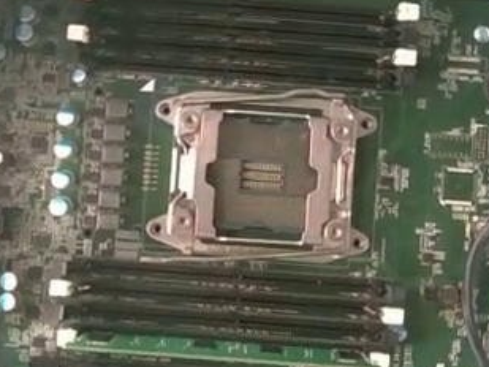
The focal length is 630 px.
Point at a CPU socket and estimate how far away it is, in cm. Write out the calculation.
Pixel: (263, 162)
Edge pixels: (173, 168), (352, 180)
Size in pixels = √((352 − 173)² + (180 − 168)²) = 179 px
Real size ≈ 8.3 cm
Depth = focal length × real size ÷ size in pixels = 630 × 8.3 ÷ 179 = 29.2 cm
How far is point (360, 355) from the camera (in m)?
0.28
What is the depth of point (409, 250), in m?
0.29
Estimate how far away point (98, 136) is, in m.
0.30
